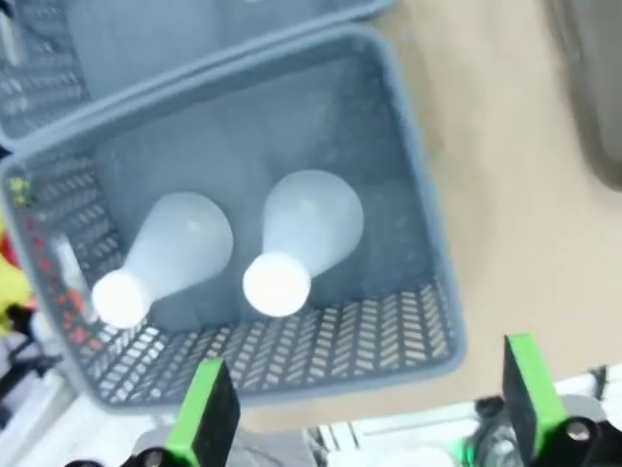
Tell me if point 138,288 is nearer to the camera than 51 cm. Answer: Yes
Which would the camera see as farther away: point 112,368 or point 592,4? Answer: Point 112,368, I'd say.
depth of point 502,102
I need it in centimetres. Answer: Maybe 36.3 cm.
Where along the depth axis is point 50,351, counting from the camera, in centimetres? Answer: 150.1 cm or so.
